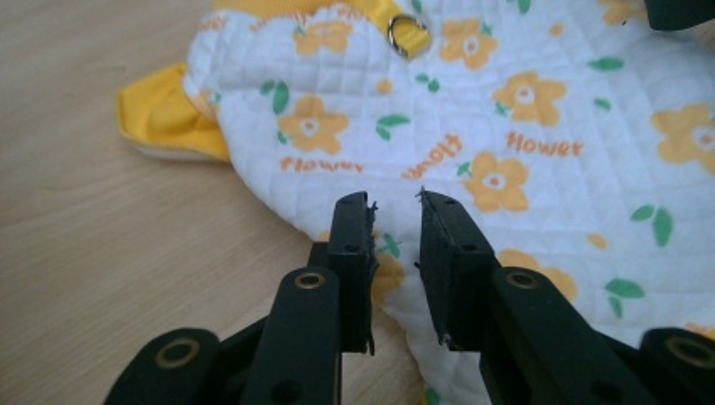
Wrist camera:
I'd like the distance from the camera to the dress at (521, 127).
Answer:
About 143 millimeters from the camera.
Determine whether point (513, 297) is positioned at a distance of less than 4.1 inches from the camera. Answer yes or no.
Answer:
Yes
